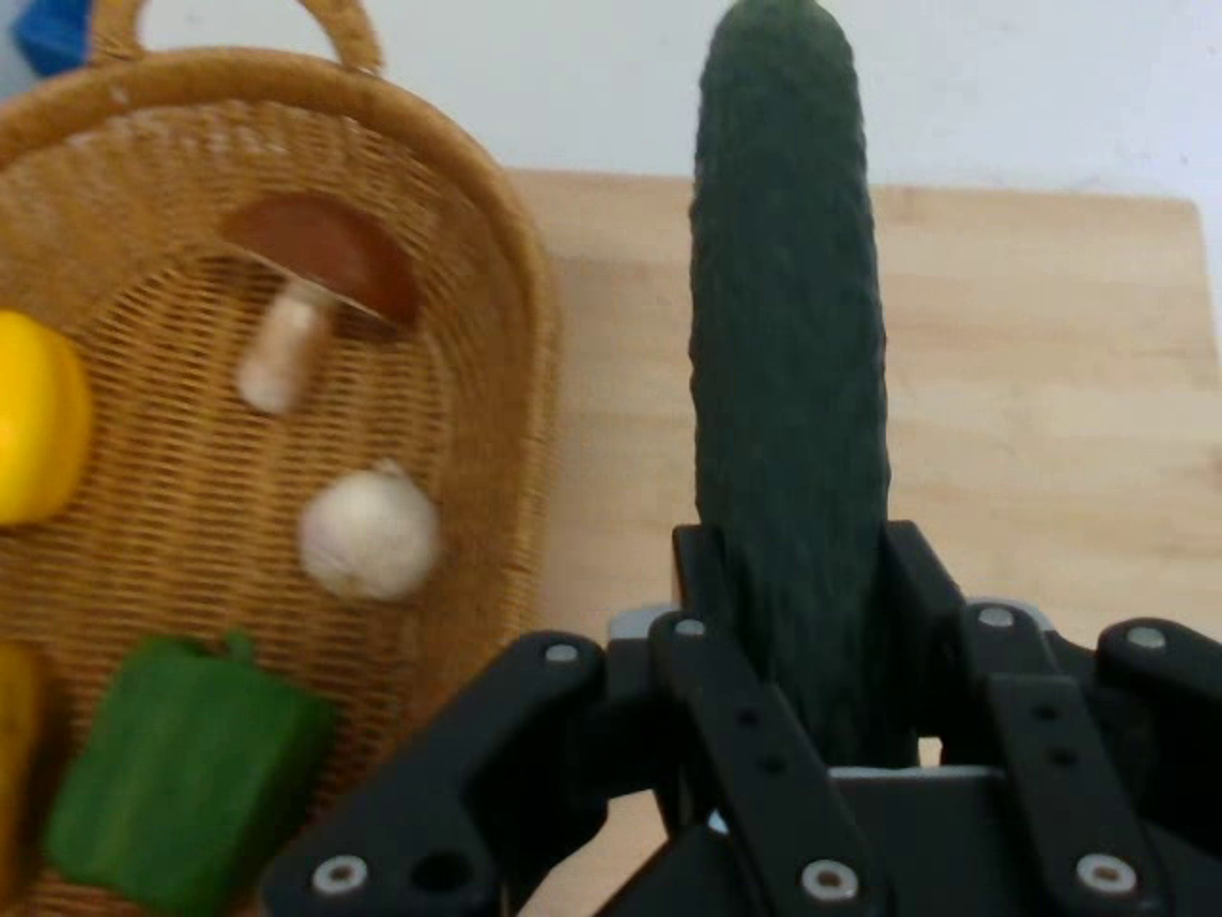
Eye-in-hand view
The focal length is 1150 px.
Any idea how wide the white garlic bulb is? 4.7 centimeters.
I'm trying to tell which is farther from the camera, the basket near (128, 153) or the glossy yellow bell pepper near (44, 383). The basket.
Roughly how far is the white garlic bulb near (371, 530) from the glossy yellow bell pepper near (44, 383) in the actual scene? 12.3 centimeters.
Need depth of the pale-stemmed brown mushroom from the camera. 41.3 centimeters.
